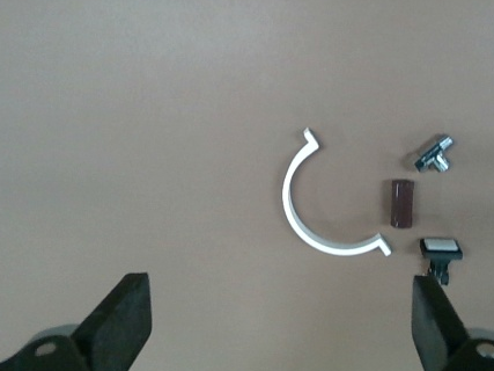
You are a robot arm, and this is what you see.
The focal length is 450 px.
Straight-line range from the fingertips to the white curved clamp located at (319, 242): 45.0 centimetres.
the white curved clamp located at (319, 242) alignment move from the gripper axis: Right by 2.4 centimetres, down by 12.6 centimetres.
